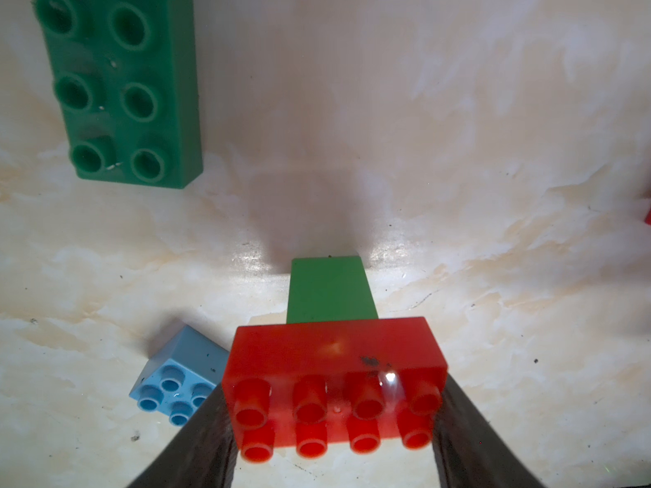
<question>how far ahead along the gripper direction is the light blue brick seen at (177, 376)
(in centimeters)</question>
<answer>2.1 cm.</answer>
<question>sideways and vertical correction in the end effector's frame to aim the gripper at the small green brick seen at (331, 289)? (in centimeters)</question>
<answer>Right 0.1 cm, then up 2.4 cm.</answer>
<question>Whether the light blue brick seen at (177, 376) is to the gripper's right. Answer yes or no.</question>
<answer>No.</answer>
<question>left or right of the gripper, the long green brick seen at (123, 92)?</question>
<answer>Left.</answer>
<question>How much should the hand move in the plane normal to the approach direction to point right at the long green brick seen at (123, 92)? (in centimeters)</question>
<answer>Left 5.6 cm, then up 8.7 cm.</answer>
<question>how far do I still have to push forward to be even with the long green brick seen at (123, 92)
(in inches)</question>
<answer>0.8 in.</answer>
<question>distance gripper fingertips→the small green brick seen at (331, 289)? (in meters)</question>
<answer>0.034 m.</answer>
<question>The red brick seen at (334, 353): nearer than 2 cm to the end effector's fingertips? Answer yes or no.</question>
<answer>No.</answer>
